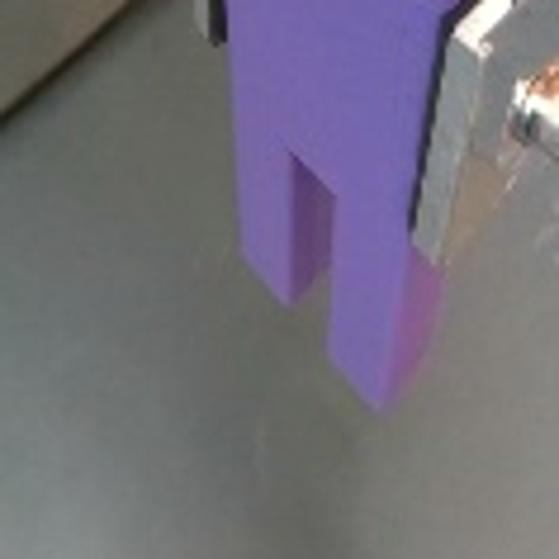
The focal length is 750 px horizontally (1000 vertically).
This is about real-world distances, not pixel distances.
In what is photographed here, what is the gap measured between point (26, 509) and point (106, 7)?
0.150 meters

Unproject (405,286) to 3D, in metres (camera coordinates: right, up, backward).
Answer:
(0.027, -0.001, -0.160)

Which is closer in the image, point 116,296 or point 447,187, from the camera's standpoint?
point 447,187

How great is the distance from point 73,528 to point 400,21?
0.154 m

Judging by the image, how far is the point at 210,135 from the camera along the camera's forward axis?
283 millimetres

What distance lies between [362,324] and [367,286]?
1.2 centimetres

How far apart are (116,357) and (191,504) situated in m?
0.045

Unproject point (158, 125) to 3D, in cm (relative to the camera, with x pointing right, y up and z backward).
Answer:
(-4.6, 4.4, -28.3)

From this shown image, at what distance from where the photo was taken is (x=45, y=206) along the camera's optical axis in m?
0.264

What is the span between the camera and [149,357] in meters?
0.244

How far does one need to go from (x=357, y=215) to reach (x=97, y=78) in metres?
0.165

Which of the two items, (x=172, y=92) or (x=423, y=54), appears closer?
(x=423, y=54)

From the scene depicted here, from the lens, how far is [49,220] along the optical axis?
10.31 inches

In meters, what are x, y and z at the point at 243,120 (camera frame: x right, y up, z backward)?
(-0.008, 0.029, -0.177)

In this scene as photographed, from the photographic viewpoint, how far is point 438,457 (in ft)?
0.778

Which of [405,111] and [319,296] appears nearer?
[405,111]

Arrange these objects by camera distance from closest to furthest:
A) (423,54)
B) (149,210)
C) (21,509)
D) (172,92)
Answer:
(423,54) → (21,509) → (149,210) → (172,92)

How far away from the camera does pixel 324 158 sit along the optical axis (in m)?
0.158

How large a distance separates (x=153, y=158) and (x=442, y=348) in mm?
117

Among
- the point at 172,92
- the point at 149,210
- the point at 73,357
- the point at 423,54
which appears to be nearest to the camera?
the point at 423,54

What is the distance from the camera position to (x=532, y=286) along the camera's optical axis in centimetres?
26.6

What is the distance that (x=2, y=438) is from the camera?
0.229m

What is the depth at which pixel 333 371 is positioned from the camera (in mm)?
247
